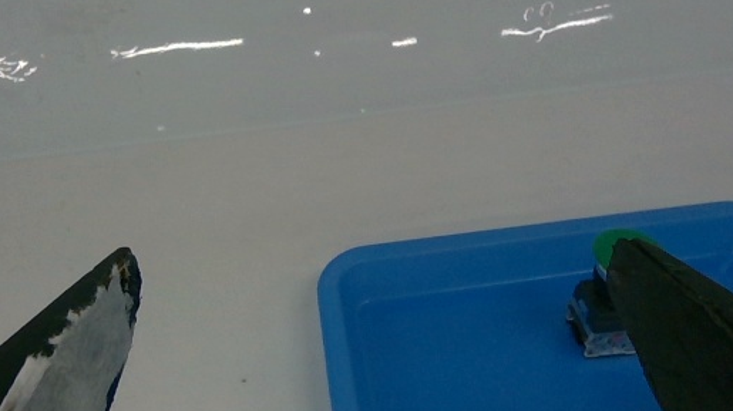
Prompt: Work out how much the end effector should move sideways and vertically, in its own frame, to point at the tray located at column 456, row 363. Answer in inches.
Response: right 2.7 inches, down 8.6 inches

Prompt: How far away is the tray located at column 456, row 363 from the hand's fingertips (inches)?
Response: about 10.8 inches

